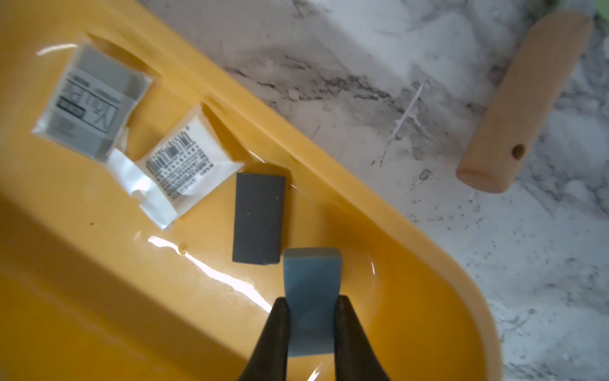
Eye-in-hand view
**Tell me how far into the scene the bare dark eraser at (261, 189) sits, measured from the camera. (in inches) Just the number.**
4.3

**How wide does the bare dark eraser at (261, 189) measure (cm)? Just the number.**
2.4

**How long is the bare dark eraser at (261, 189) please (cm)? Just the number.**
4.4

